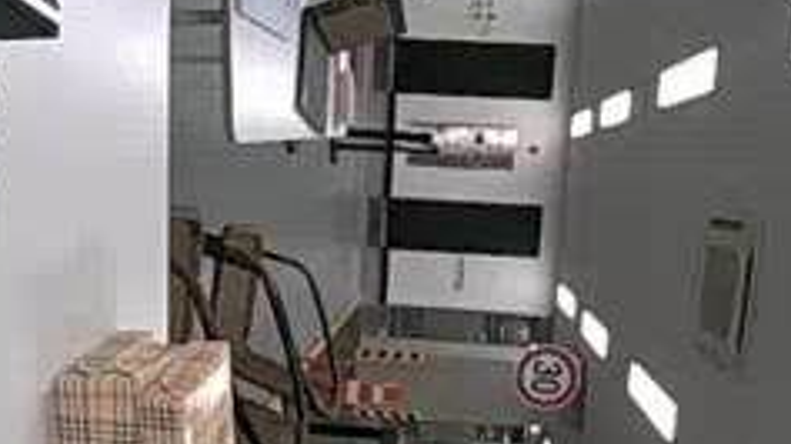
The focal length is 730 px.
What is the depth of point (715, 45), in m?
4.70
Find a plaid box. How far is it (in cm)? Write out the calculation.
Pixel: (145, 412)
Edge pixels: (55, 432), (231, 432)
Size in pixels = 231 − 55 = 176 px
Real size ≈ 12.4 cm
Depth = focal length × real size ÷ size in pixels = 730 × 12.4 ÷ 176 = 51.4 cm
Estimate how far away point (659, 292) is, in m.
5.52
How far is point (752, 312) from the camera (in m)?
3.91
